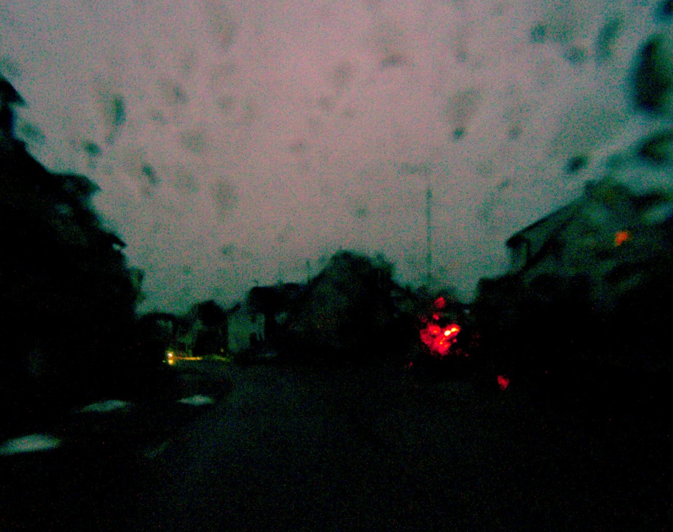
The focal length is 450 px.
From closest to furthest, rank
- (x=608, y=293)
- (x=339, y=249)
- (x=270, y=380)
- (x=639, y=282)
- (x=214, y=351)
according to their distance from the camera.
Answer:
(x=639, y=282) → (x=270, y=380) → (x=608, y=293) → (x=339, y=249) → (x=214, y=351)

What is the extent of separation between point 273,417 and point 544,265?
2099 cm

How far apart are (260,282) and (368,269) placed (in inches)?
507

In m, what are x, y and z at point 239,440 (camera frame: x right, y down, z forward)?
(-1.76, 3.14, 7.65)

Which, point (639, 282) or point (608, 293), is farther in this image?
point (608, 293)

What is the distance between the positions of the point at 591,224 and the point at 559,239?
1597mm

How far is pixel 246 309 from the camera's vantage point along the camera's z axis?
175 ft

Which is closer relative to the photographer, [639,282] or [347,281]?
[639,282]

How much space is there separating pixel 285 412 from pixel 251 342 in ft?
142

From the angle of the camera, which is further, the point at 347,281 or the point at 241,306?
the point at 241,306

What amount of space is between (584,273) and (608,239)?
6.29ft

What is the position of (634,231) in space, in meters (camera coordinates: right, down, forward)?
(14.93, -1.50, 26.03)

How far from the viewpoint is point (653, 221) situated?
84.3 ft

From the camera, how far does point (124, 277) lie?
26.7 meters

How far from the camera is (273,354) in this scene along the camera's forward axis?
34.5 m

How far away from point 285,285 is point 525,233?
32.9 metres

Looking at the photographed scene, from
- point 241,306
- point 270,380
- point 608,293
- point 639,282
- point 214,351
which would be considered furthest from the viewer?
point 214,351

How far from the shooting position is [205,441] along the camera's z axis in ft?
24.6

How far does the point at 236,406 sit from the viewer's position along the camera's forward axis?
39.8 ft

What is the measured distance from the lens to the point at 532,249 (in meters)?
28.9

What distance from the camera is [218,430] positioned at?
8.73 metres

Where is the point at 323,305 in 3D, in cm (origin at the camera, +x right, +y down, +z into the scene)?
(-123, 329, 3785)

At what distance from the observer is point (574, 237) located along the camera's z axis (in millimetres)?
26359
